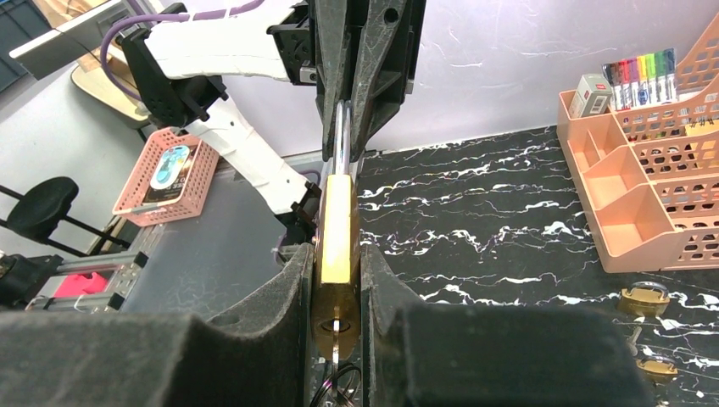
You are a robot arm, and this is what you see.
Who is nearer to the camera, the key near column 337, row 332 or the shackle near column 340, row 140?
The key.

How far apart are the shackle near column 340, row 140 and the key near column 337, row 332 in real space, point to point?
Approximately 3.6 inches.

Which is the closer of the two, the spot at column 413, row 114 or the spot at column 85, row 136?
The spot at column 413, row 114.

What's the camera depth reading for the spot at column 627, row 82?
Approximately 24.3 inches.

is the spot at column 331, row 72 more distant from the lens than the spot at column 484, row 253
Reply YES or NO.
NO.

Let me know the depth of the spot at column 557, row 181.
Approximately 25.4 inches.

